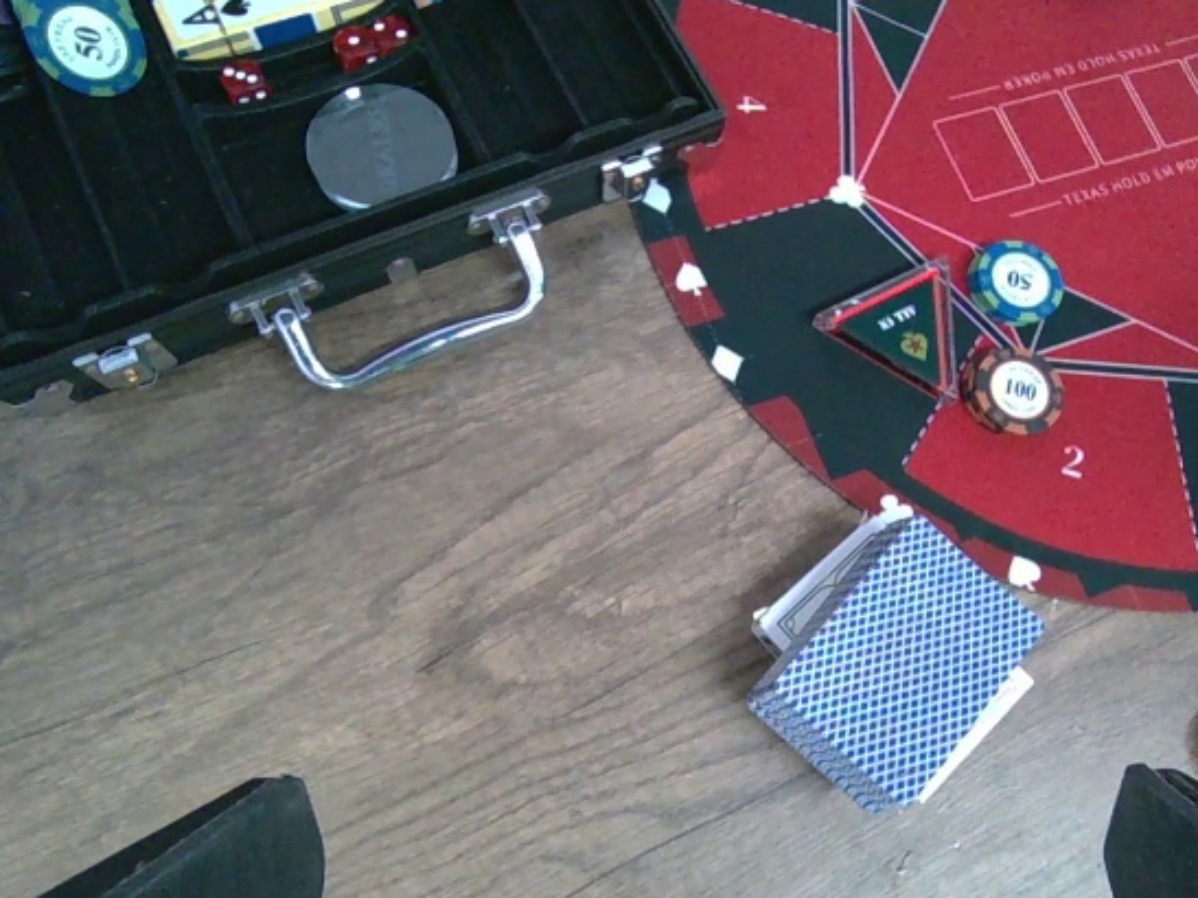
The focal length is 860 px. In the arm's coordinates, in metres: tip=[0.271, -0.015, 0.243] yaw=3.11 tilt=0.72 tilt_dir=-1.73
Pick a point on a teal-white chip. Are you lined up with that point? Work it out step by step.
Teal-white chip: pixel (1019, 279)
Where the gripper would land if lowered vertically: (648, 777)
Error right in the image ≈ 0.163 m
Error up in the image ≈ 0.210 m
Image right, in the arm's axes = (cos(yaw), sin(yaw)) = (cos(3.11), sin(3.11)) = (-1.000, 0.032)
Image up, in the arm's axes = (-sin(yaw), cos(yaw)) = (-0.032, -1.000)
Move = error right * image right + error up * image up = 0.163 * (-1.000, 0.032) + 0.210 * (-0.032, -1.000) = (-0.170, -0.205) m
New position = tip + move = (0.271, -0.015) + (-0.170, -0.205) = (0.101, -0.220) m
Distance to move = sqrt((-0.170)^2 + (-0.205)^2) = 0.266 m
Lined up (within 0.02 m)? 0.266 >= 0.02, so no
